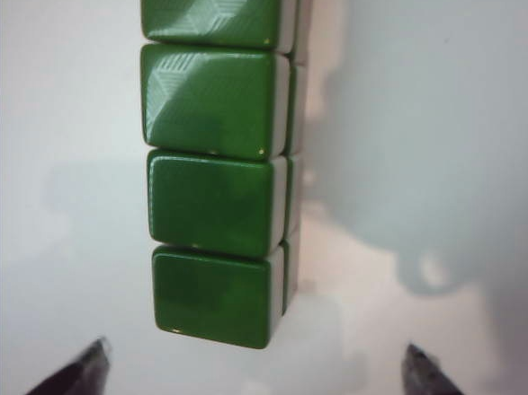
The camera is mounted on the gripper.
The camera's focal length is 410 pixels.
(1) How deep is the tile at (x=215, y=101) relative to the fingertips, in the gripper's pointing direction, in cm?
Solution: ~5.9 cm.
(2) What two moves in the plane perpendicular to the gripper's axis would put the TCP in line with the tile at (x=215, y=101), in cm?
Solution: Left: 1.5 cm / up: 4.4 cm.
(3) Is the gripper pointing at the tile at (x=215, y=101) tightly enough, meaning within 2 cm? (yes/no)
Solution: No.
